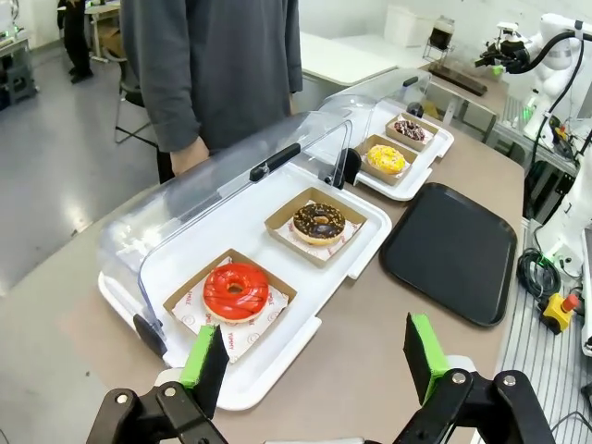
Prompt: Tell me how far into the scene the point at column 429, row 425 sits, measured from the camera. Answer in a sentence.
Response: The depth is 0.070 m.

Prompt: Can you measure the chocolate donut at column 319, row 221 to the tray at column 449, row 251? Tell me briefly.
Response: Roughly 0.270 m.

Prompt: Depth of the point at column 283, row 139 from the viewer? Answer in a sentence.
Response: I'd say 0.457 m.

